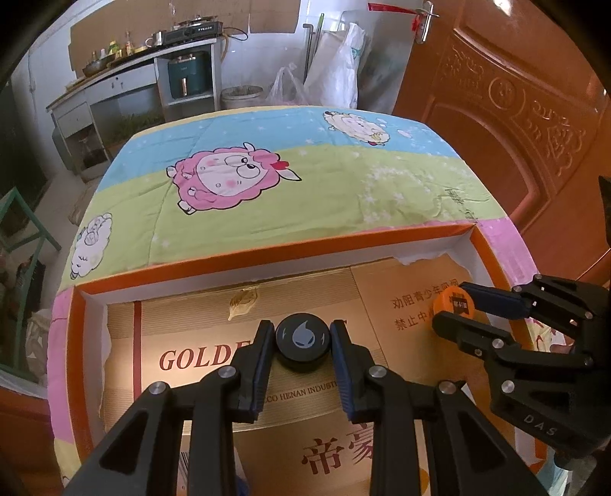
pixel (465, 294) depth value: 5.2 in.
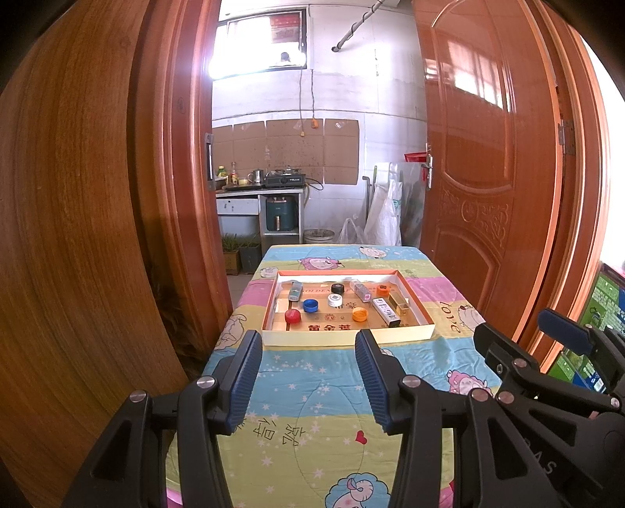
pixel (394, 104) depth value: 72.3 in.
